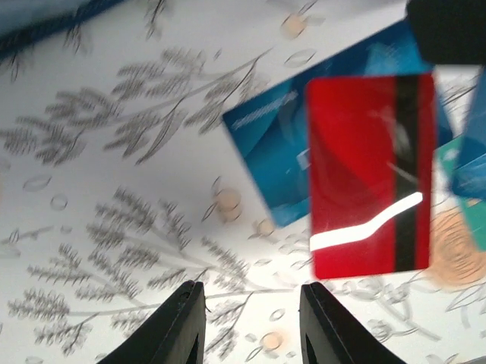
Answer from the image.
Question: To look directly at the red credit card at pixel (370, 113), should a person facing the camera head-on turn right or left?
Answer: left

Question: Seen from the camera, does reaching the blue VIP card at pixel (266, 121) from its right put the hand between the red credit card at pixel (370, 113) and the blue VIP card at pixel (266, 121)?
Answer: yes

